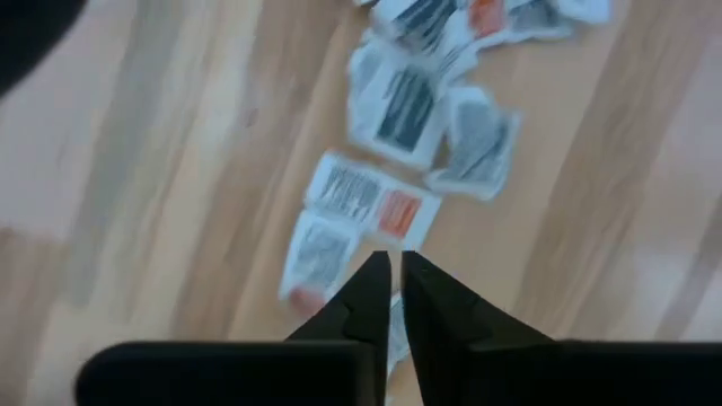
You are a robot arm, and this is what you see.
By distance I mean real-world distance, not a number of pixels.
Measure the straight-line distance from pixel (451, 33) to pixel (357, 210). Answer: 94 mm
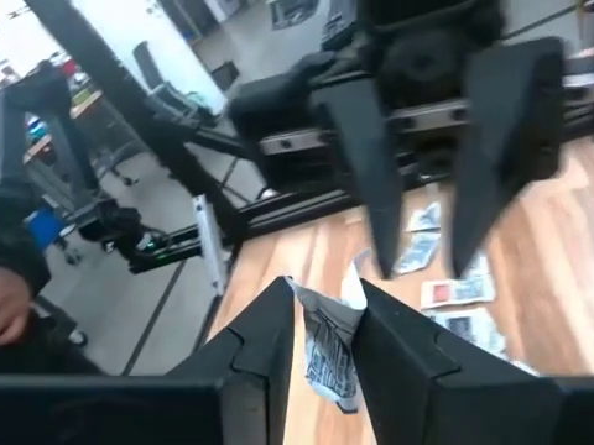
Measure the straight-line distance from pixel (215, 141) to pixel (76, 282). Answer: 3301 mm
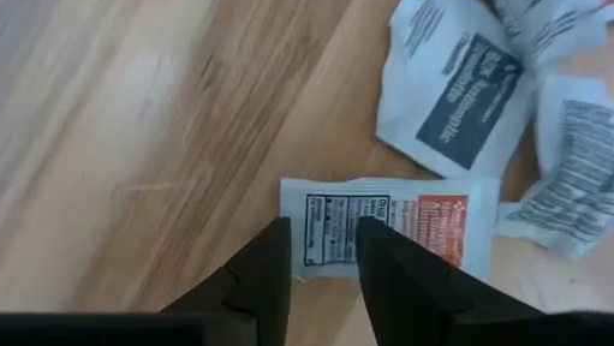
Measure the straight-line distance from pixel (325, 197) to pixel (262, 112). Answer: 28 mm
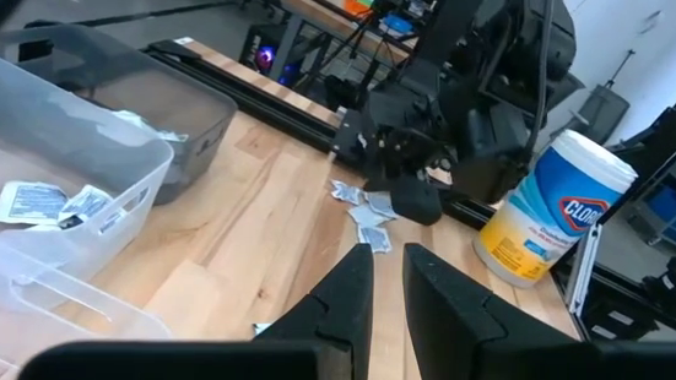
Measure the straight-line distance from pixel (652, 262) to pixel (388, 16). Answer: 3290 mm
